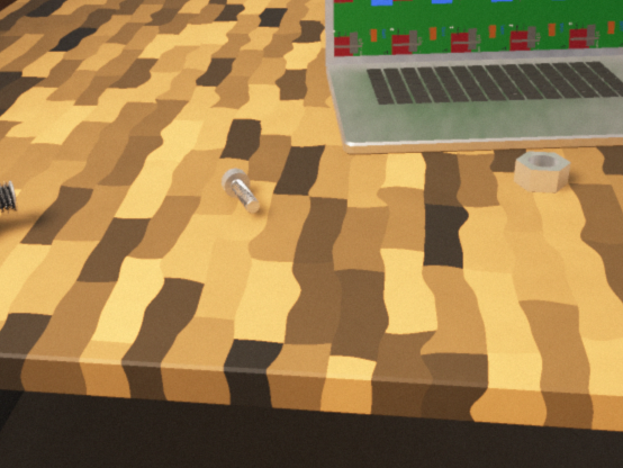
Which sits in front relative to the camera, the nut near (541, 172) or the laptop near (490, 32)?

Of the nut near (541, 172) and the laptop near (490, 32), the shallower in depth is the nut.

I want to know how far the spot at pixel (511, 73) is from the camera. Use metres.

In camera coordinates, the spot at pixel (511, 73) has a depth of 0.97 meters.

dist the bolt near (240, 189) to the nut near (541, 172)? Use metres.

Straight-line distance, the bolt near (240, 189) to the nut near (541, 172): 0.25 meters.

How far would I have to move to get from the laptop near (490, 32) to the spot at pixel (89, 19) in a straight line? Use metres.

The estimated distance from the spot at pixel (89, 19) to the laptop near (490, 32) is 0.58 meters.

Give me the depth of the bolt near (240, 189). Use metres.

The depth of the bolt near (240, 189) is 0.71 meters.

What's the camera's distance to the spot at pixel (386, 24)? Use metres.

The range from the camera to the spot at pixel (386, 24) is 1.00 meters.

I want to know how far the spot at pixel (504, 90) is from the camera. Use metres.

From the look of it, the spot at pixel (504, 90) is 0.92 meters from the camera.

